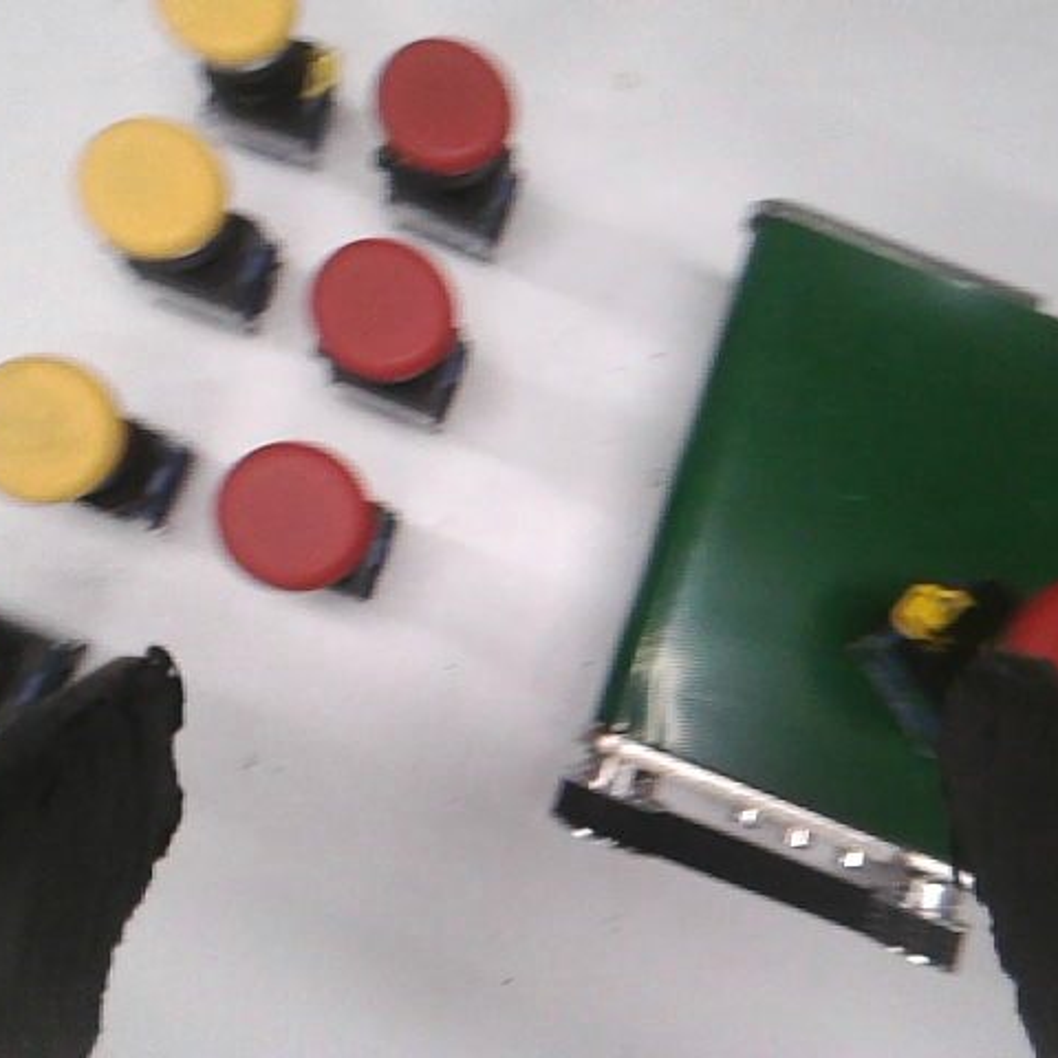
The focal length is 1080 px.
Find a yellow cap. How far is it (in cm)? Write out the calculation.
Pixel: (45, 428)
Edge pixels: (10, 362), (77, 496)
Size in pixels = sqrt((77 - 10)^2 + (496 - 362)^2) = 150 px
Actual size: about 3.7 cm
Depth = focal length * actual size / size in pixels = 1080 * 3.7 / 150 = 26.6 cm
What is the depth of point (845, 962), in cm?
33.2
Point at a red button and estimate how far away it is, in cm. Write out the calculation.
Pixel: (294, 508)
Edge pixels: (240, 463), (349, 572)
Size in pixels = sqrt((349 - 240)^2 + (572 - 463)^2) = 154 px
Actual size: about 3.8 cm
Depth = focal length * actual size / size in pixels = 1080 * 3.8 / 154 = 26.6 cm
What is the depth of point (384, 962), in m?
0.320
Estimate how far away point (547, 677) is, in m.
0.336
